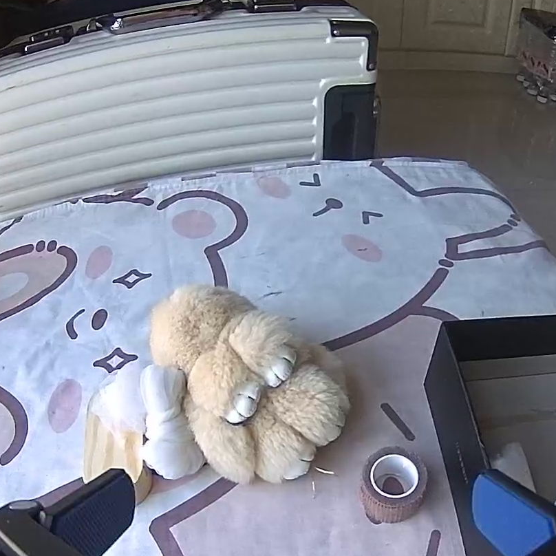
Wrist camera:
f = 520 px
Q: Which object is smaller, the tape roll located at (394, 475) or the beige plush toy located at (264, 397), in terms of real physical size?
A) the beige plush toy B) the tape roll
A: B)
Q: Would a person carrying the bear-print cloth located at (8, 332) over to the beige plush toy have to move it toward the right or the left side of the photo?
A) left B) right
A: B)
Q: Express, in the camera's frame, the shift needed to bring the tape roll located at (394, 475) to the location of the bear-print cloth located at (8, 332): left/right, up/down, forward/back.
A) 34 centimetres left / 10 centimetres up / 10 centimetres forward B) 34 centimetres left / 10 centimetres down / 10 centimetres forward C) 34 centimetres right / 10 centimetres up / 10 centimetres forward D) 34 centimetres right / 10 centimetres down / 10 centimetres forward
A: A)
